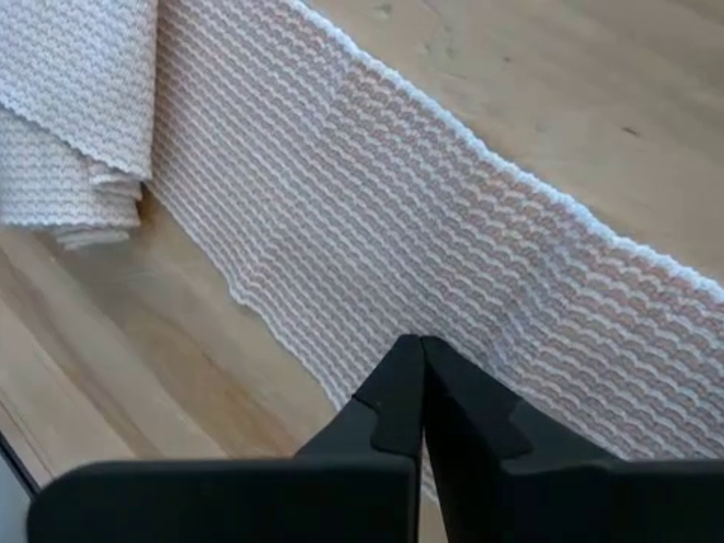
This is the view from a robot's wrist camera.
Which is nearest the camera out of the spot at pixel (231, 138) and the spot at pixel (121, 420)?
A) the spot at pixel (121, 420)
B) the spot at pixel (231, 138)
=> B) the spot at pixel (231, 138)
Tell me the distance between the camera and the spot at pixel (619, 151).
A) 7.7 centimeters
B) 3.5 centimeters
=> A) 7.7 centimeters
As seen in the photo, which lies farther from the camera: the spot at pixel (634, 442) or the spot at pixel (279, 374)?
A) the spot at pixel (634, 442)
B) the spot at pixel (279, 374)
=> B) the spot at pixel (279, 374)
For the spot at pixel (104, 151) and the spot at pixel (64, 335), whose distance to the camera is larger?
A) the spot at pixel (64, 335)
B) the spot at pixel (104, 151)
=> A) the spot at pixel (64, 335)
